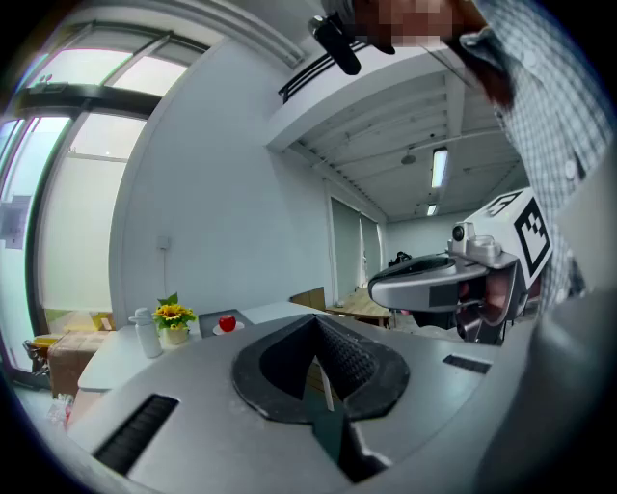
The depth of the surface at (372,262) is 405 cm.
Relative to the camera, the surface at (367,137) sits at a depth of 153 cm.
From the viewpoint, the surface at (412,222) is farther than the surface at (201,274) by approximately 341 cm.
